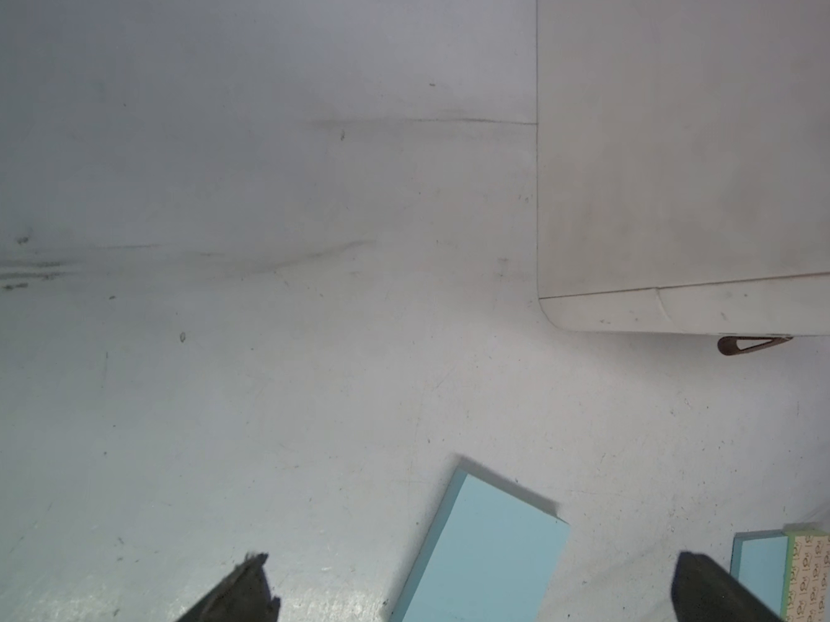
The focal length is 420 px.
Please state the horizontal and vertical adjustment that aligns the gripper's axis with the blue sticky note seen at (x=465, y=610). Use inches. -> 0.1 inches to the right, 4.8 inches down
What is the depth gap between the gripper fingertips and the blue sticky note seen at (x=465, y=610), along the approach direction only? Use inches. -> 2.6 inches
